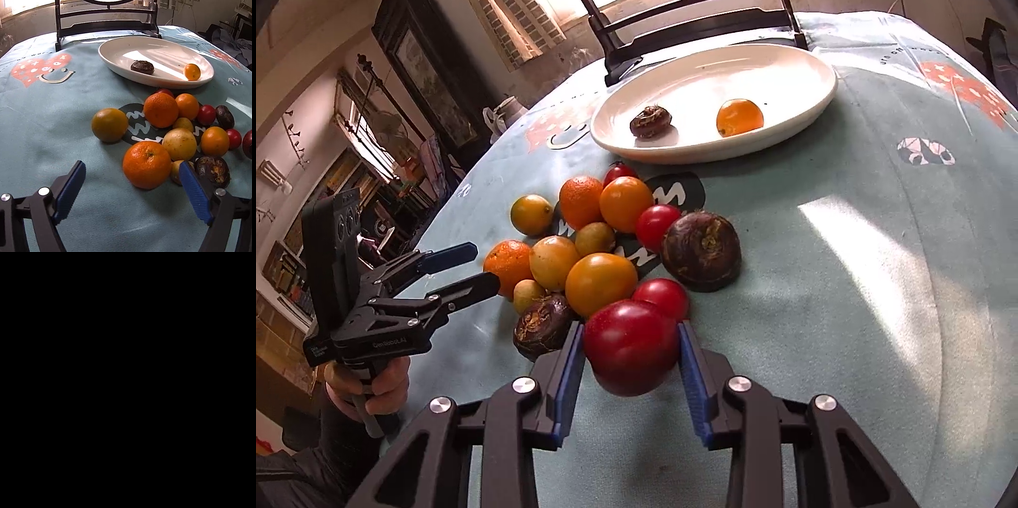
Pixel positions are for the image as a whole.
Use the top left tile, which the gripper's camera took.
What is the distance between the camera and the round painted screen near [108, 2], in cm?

35.7

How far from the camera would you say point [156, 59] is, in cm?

31.6

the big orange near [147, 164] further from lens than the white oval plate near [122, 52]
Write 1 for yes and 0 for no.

0

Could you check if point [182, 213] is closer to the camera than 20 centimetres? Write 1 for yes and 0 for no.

1

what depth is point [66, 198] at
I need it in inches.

2.9

